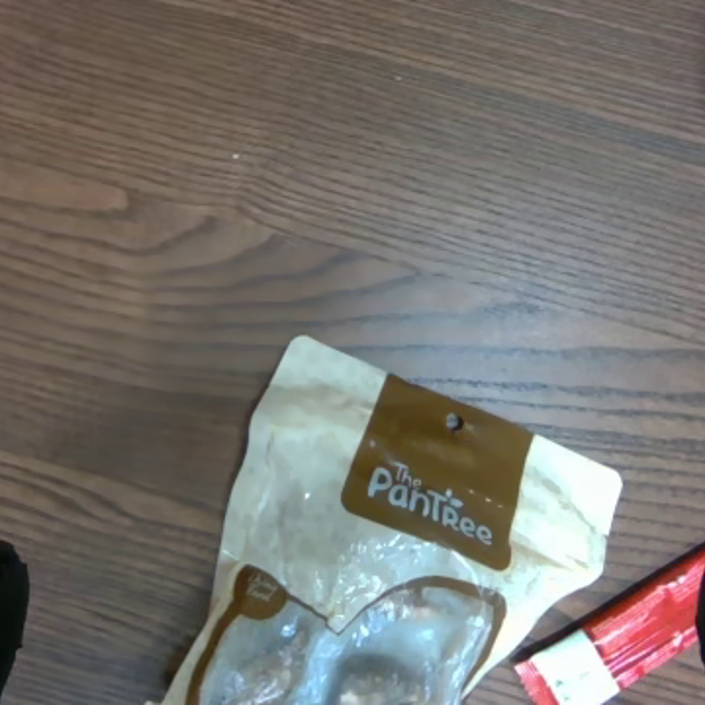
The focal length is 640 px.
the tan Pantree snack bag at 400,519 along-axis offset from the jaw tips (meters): 0.121
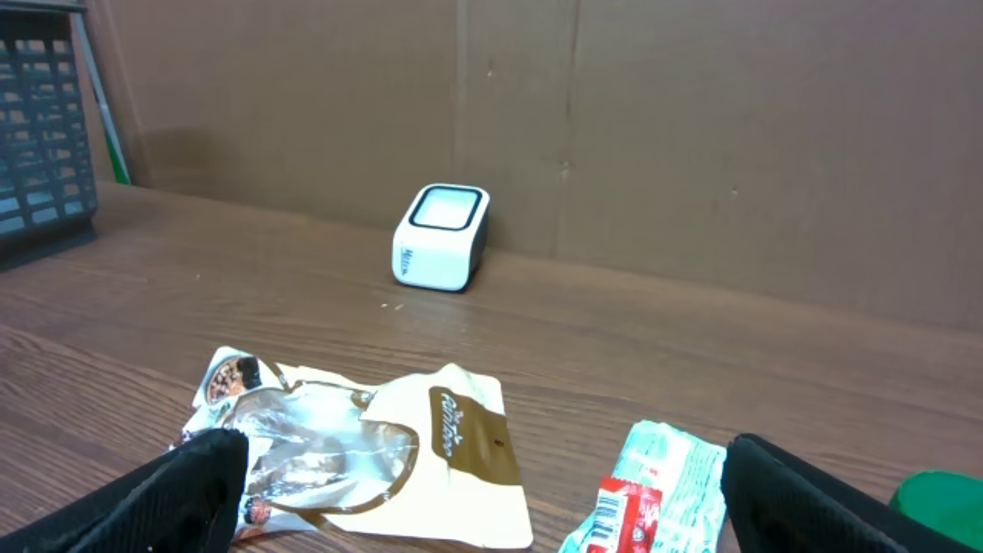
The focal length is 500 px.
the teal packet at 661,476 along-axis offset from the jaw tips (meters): 0.147
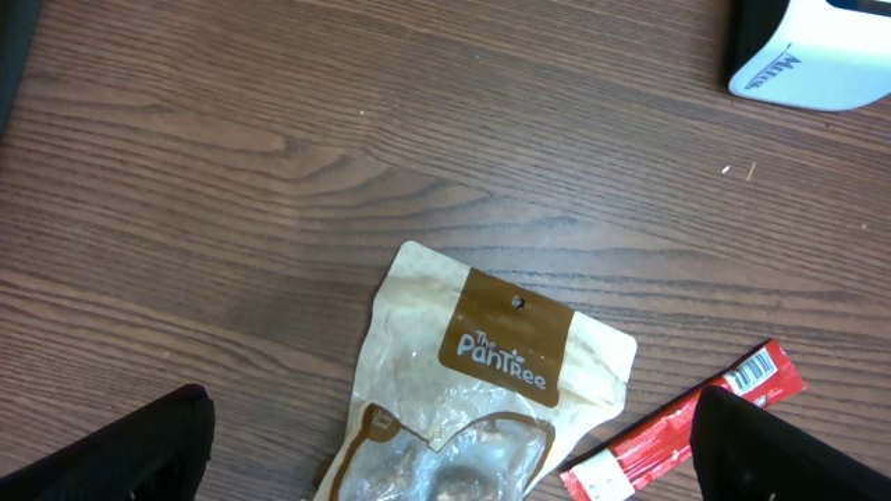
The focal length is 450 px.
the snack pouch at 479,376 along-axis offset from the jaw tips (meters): 0.117
